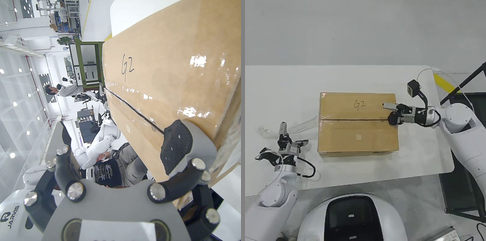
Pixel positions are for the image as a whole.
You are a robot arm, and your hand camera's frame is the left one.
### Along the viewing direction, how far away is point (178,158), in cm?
It's 7.8 cm away.

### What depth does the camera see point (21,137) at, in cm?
Its depth is about 480.2 cm.

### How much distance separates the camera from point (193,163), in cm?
It's 6.7 cm away.

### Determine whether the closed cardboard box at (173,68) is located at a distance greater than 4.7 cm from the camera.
Yes

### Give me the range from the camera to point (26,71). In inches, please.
About 223.7 in from the camera.

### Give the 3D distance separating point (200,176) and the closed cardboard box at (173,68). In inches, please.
Around 3.4 in.

